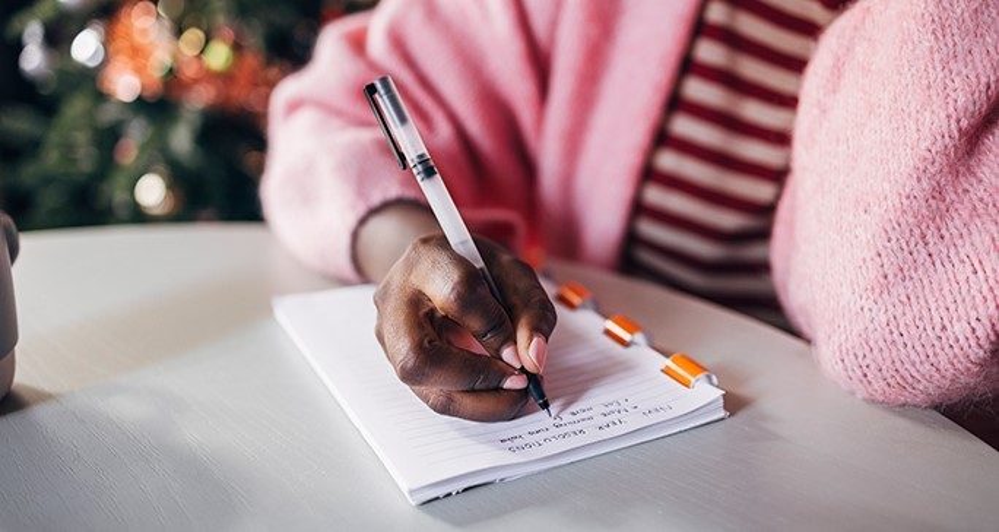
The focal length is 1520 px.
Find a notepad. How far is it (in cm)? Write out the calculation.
Pixel: (510, 449)
Opposite edges: (322, 379), (720, 418)
Apparent span = √((720 - 322)² + (418 - 379)²) = 400 px
Physical span ≈ 15.7 cm
Depth = focal length × physical span / apparent span = 1520 × 15.7 / 400 = 59.7 cm
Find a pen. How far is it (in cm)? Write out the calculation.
Pixel: (431, 190)
Opposite edges: (376, 79), (551, 412)
Apparent span = √((551 - 376)² + (412 - 79)²) = 376 px
Physical span ≈ 15.2 cm
Depth = focal length × physical span / apparent span = 1520 × 15.2 / 376 = 61.4 cm
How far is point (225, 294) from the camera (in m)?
0.724
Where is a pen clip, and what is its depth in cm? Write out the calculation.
Pixel: (383, 124)
Opposite edges: (365, 85), (403, 168)
Apparent span = √((403 - 365)² + (168 - 85)²) = 91 px
Physical span ≈ 3.7 cm
Depth = focal length × physical span / apparent span = 1520 × 3.7 / 91 = 61.8 cm
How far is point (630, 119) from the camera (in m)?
0.806
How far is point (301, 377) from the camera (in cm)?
63.2
